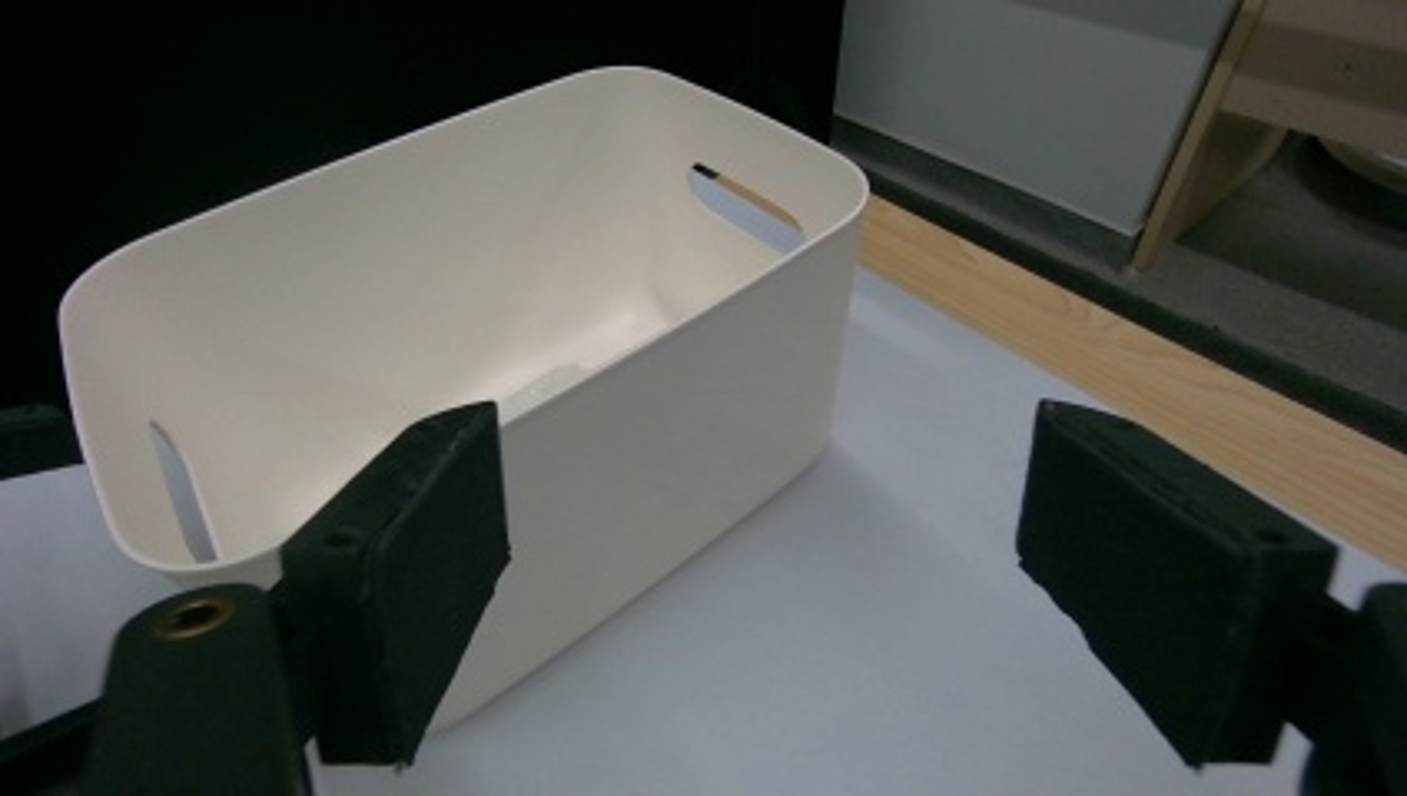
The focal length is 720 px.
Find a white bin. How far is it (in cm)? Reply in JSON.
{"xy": [506, 260], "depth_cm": 37.7}
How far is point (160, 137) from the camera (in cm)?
73.1
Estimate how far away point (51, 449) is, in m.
0.236
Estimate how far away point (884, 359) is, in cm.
40.5
